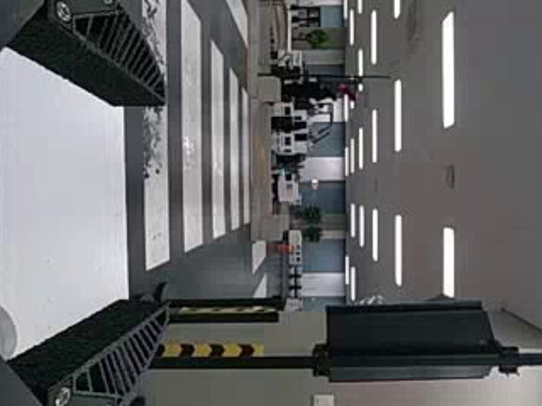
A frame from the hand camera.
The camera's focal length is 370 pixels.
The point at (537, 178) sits 2.40 metres from the camera.
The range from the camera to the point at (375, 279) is 8.51 metres.
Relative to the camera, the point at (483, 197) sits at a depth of 3.21 metres.
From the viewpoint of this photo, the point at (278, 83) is 6.78 metres away.
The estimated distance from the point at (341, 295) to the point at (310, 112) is 7.31 metres.
